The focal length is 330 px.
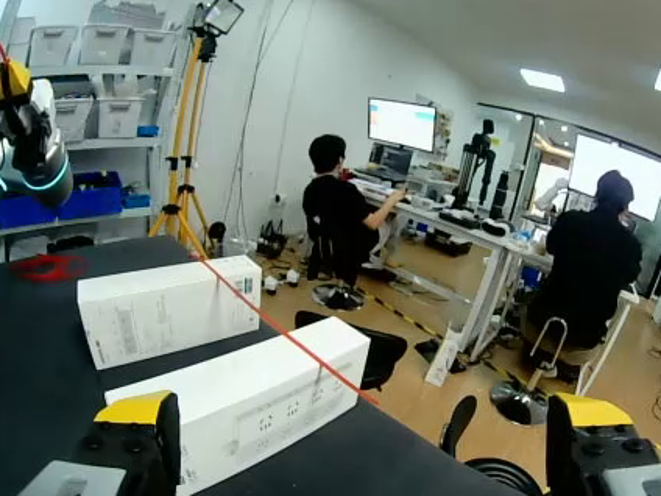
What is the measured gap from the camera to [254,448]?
276mm

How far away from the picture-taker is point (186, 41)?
6.369 feet

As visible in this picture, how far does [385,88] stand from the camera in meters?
3.579

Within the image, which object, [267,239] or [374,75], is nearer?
[267,239]

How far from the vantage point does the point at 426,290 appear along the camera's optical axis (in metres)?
2.674

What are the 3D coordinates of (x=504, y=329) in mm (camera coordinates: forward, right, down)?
(2099, 1255, 596)

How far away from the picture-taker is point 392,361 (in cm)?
84.5

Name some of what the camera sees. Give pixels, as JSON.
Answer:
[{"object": "tape", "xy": [286, 331]}]

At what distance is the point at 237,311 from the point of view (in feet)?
1.599

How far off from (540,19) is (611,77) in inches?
49.29

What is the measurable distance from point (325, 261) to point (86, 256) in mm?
1565

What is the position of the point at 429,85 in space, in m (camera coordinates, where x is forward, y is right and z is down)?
(4.122, 1.355, -2.338)

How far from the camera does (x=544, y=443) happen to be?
1.120m

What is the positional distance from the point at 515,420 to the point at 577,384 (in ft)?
2.144

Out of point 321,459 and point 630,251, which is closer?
point 321,459

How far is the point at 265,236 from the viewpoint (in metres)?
3.086

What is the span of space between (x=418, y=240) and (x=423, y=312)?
77.22 inches

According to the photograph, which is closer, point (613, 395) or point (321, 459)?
point (321, 459)
